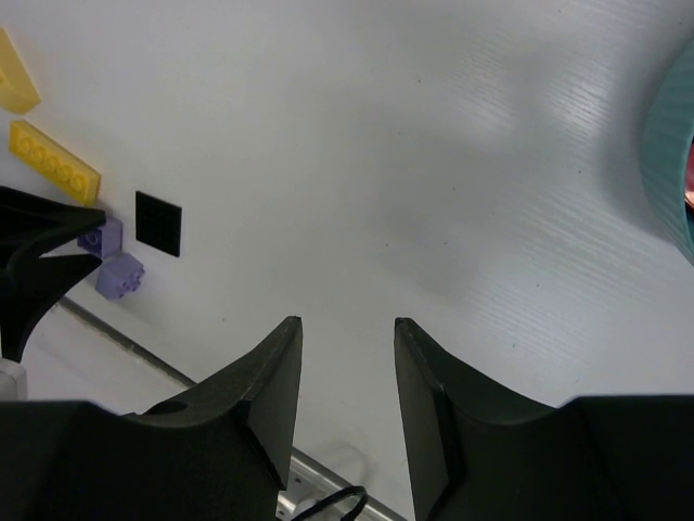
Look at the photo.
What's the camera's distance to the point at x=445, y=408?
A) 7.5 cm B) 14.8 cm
A
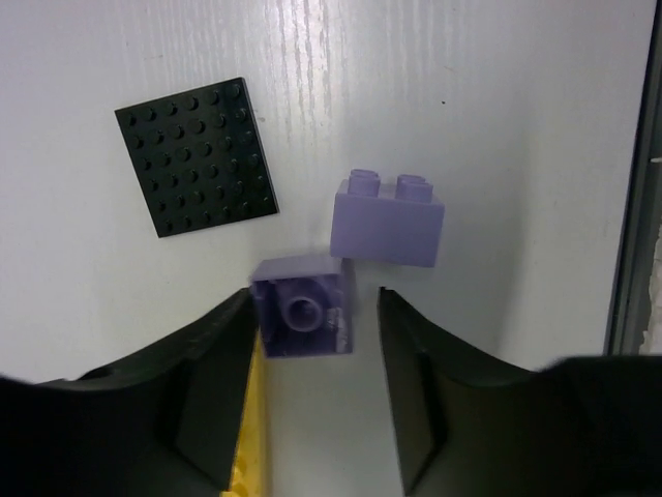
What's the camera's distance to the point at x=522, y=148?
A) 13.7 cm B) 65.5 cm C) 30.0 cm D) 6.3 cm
A
